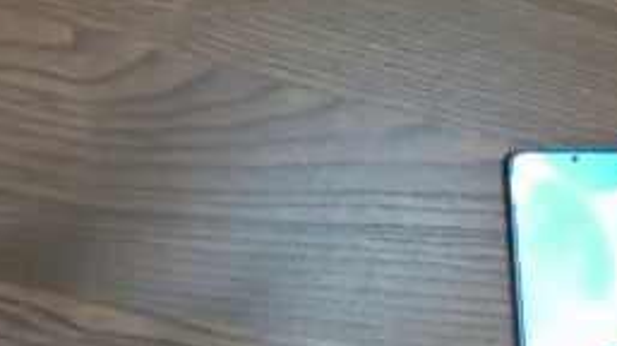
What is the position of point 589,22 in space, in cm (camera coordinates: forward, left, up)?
(42.7, -16.0, 8.5)

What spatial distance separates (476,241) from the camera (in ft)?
1.31

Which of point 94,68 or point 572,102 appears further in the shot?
point 572,102

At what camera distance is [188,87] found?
388mm

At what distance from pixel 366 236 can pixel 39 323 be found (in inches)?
6.08

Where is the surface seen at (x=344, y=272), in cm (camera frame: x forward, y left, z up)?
(38.7, -1.9, -4.9)

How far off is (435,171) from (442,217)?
2.4cm

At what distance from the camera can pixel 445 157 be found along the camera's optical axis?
403mm

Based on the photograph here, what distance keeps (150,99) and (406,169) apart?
0.431 feet

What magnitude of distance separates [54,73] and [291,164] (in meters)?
0.12

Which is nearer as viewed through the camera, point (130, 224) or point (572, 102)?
point (130, 224)

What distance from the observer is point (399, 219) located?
39.4 centimetres

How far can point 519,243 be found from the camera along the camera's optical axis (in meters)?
0.40

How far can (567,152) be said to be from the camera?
40.4cm

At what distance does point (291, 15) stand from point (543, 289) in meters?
0.19

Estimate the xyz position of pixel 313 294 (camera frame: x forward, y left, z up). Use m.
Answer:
(0.383, -0.003, -0.058)

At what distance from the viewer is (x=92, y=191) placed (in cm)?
37.4

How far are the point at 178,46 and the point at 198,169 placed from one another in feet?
0.20

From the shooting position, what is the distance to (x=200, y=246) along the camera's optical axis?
37.8cm

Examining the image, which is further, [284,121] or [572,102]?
[572,102]

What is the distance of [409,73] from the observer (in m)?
0.41
